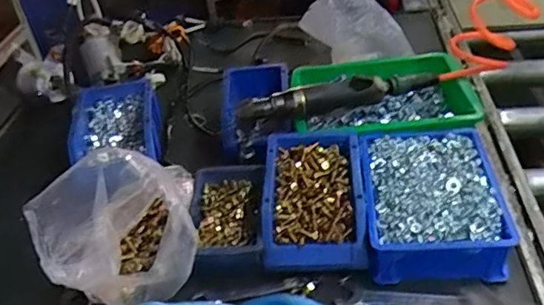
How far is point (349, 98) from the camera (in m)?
0.71
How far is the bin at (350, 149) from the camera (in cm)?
63.7
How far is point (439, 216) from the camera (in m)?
0.59
